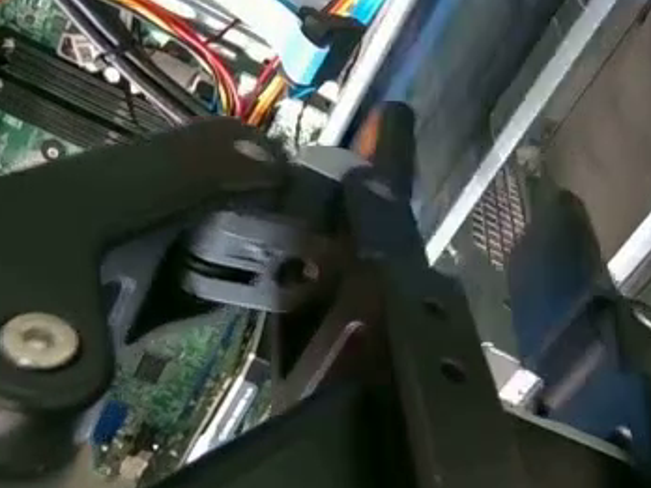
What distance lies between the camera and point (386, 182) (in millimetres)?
118

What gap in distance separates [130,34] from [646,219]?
185 millimetres

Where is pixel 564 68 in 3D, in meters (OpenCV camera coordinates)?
(0.056, -0.041, 0.168)

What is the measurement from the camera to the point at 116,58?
0.264 metres

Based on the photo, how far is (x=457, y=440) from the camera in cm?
7.1

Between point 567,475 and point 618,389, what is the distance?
24 mm

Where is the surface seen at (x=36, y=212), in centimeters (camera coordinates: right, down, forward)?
(-3.0, -0.3, 8.2)

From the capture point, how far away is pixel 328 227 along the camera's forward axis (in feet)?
0.354

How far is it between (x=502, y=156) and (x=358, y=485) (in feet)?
0.417

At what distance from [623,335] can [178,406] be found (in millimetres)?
366

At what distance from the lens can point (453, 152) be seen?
0.611ft

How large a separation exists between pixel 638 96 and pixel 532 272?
14.9 cm

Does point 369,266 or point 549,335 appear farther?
point 549,335

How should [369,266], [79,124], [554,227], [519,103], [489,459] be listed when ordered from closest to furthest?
1. [489,459]
2. [369,266]
3. [554,227]
4. [519,103]
5. [79,124]

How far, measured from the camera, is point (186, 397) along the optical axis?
0.438 metres

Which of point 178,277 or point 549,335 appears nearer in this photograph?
point 178,277

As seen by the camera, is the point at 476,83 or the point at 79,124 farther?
the point at 79,124

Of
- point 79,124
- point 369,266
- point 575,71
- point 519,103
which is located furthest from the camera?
point 79,124

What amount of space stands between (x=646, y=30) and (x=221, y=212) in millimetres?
238

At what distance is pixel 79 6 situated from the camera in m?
0.250

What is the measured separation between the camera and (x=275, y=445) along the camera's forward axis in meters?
0.073

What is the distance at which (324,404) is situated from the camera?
0.261 ft

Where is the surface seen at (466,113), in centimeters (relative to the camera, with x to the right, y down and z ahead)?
(3.5, -3.3, 18.2)
